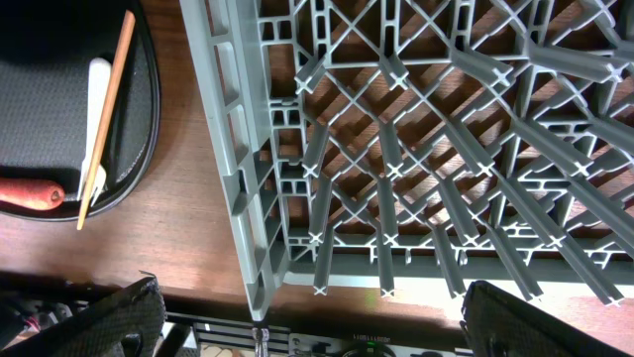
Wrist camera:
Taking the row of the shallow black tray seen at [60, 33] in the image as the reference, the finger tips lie below it.
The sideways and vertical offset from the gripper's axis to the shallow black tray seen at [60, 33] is 8.7 inches left and 2.8 inches up.
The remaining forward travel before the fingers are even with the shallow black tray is 9.1 inches.
